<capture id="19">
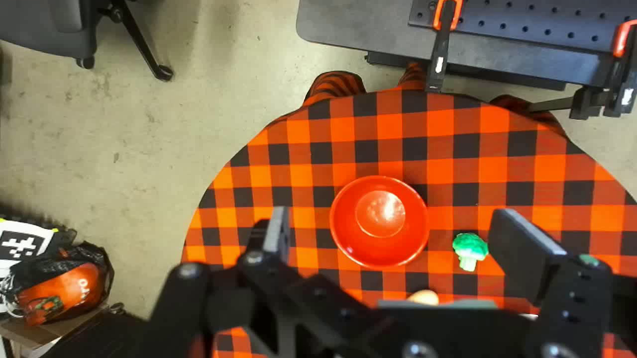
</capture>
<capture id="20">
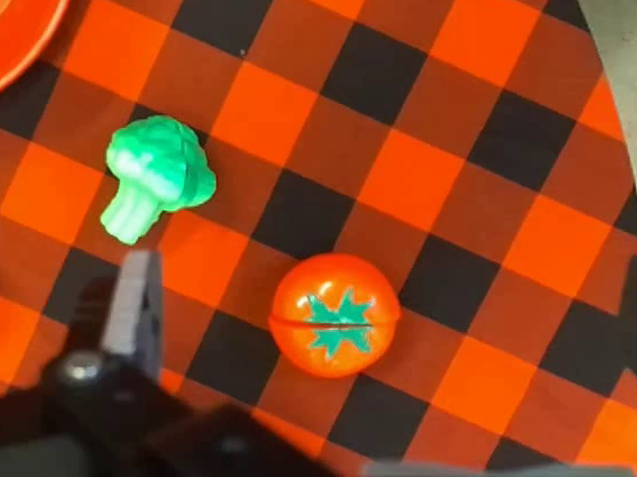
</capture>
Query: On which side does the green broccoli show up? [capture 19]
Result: right
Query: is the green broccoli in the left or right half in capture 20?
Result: left
